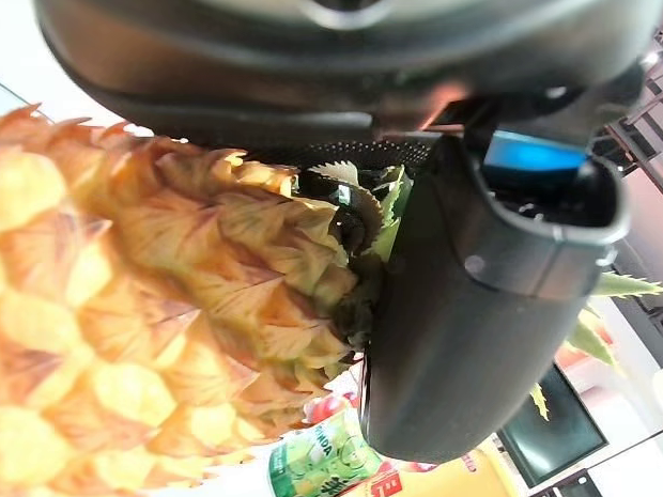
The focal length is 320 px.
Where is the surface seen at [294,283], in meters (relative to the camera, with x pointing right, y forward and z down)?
(-0.008, 0.073, 0.008)

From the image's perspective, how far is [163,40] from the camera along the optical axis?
0.045 meters

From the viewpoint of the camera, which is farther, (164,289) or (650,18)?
(164,289)

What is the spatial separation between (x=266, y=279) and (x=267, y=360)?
1.9 cm

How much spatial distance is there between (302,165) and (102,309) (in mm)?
50

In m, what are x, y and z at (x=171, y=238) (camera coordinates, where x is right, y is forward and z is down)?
(-0.031, 0.065, -0.002)

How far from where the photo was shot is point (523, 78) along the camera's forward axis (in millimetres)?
48

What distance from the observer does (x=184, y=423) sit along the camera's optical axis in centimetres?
7.0

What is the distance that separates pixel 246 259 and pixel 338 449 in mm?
274

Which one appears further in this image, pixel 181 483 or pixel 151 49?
pixel 181 483

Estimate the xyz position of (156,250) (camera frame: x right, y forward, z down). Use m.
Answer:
(-0.034, 0.065, 0.001)

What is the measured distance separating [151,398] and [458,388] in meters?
0.060

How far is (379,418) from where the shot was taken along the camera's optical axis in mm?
71

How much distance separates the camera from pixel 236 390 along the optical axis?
2.77 inches

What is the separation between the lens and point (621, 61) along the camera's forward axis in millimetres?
47

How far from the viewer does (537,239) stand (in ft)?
0.143

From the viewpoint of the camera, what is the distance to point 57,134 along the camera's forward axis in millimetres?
66

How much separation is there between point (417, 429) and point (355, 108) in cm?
6.5

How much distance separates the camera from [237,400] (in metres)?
0.073

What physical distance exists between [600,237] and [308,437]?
313 millimetres

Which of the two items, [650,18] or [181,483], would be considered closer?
[650,18]
